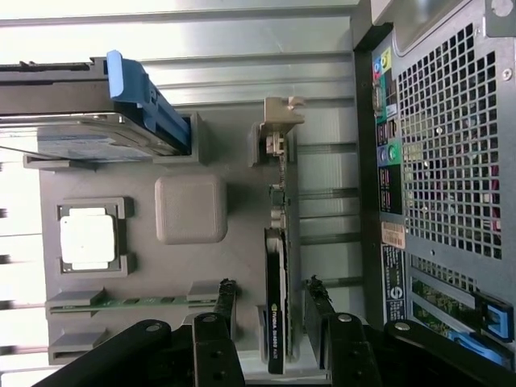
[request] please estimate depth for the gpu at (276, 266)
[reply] Roughly 197 millimetres.
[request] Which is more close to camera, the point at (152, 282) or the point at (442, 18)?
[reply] It looks like the point at (442, 18) is nearer.
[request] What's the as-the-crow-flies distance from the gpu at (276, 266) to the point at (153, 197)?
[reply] Somewhere around 129 millimetres.
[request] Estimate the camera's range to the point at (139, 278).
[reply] It's about 269 millimetres away.
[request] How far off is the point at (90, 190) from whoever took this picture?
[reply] That's 265 millimetres.
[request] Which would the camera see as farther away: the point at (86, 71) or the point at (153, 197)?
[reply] The point at (153, 197), I'd say.
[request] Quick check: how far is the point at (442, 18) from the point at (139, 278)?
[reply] ~278 millimetres
